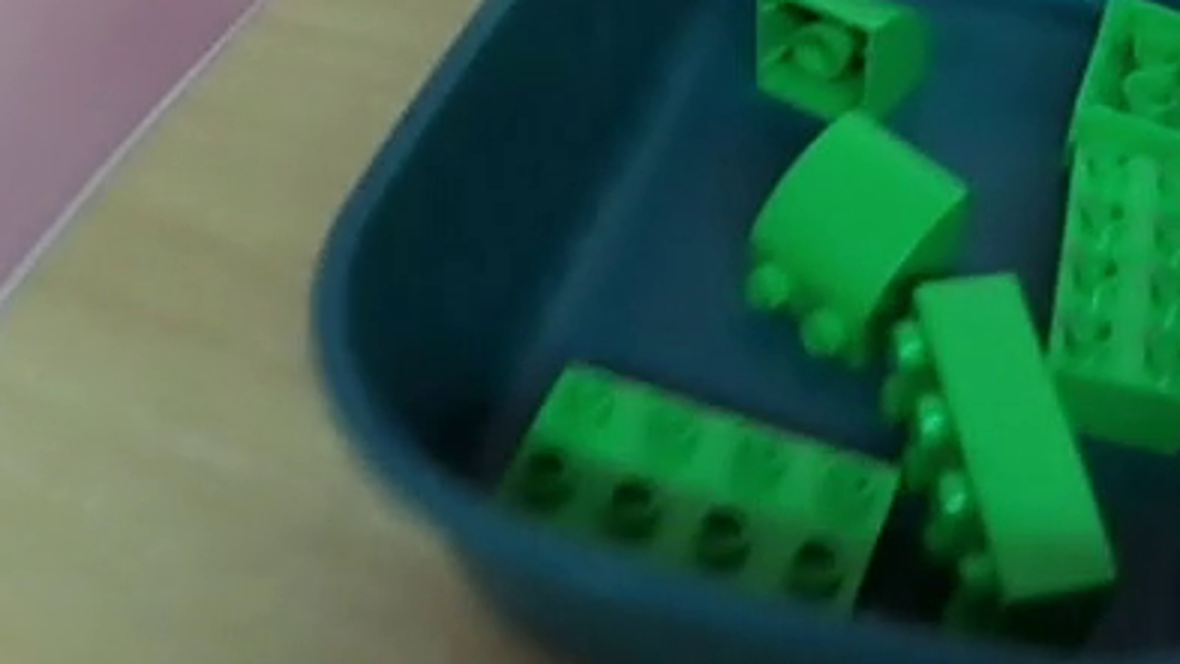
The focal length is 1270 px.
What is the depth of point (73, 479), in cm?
23.4
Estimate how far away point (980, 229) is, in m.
0.276
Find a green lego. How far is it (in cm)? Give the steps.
Pixel: (863, 214)
Edge pixels: (791, 317), (920, 155)
Size in the image = sqrt((920 - 791)^2 + (317 - 155)^2) = 207 px
Real size ≈ 4.1 cm
Distance from the camera = focal length * real size / size in the image = 1270 * 4.1 / 207 = 25.2 cm
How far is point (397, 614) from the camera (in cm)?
21.7
